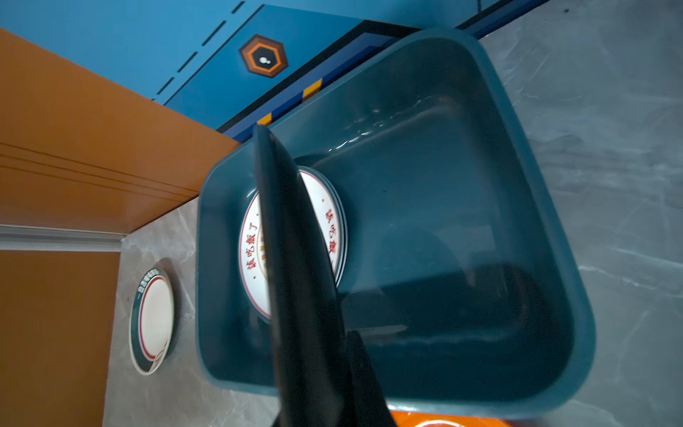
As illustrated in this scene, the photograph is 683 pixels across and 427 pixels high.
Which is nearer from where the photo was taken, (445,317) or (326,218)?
(445,317)

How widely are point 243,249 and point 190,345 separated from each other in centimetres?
21.5

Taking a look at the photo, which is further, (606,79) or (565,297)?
(606,79)

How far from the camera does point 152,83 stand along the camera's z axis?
25.1 centimetres

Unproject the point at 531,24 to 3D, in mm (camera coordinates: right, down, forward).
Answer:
(175, -151, 211)

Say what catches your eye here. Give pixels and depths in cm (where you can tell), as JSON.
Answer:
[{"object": "black plate", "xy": [295, 259]}, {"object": "sunburst plate", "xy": [249, 255], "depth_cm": 33.6}]

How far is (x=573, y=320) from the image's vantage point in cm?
11.9

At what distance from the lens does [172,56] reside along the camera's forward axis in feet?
0.744

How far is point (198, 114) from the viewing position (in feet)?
0.981

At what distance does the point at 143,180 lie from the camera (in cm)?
43.1

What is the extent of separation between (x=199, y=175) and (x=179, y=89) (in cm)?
20.8

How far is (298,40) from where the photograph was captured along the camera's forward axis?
228 millimetres

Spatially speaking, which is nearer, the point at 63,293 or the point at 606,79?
the point at 606,79

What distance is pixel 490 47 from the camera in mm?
226

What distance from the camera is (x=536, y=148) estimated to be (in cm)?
19.5

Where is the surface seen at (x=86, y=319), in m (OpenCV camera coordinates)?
(-0.622, 0.266, 0.603)

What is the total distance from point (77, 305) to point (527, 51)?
97.0 centimetres

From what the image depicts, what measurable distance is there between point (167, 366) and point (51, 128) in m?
0.396
